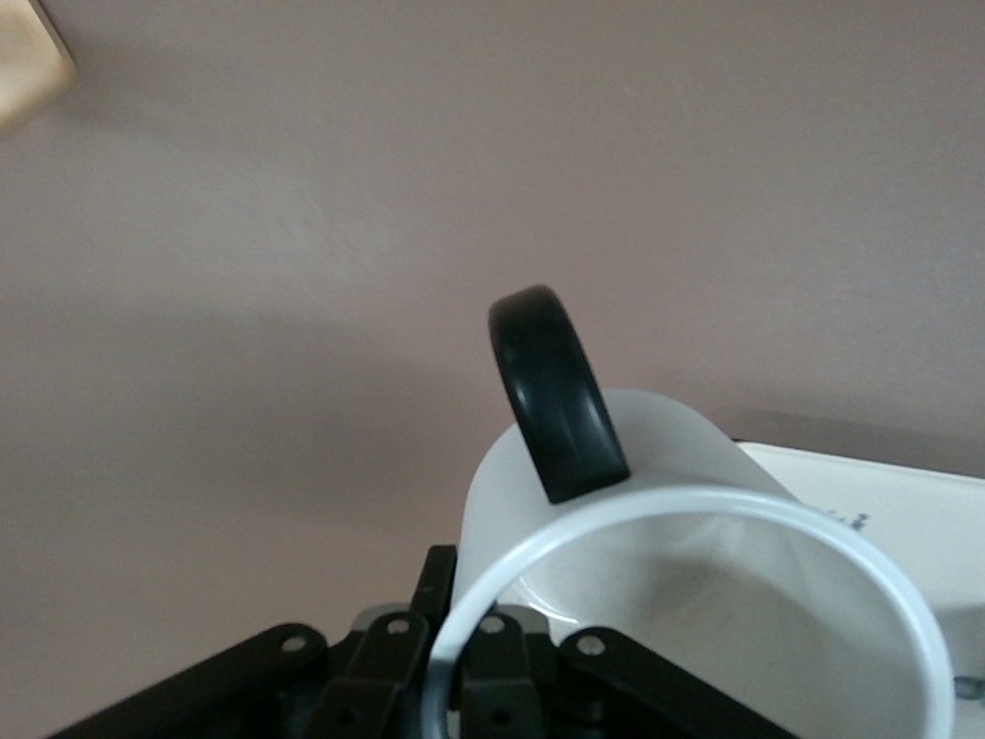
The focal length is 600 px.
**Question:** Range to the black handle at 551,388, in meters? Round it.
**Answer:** around 0.11 m

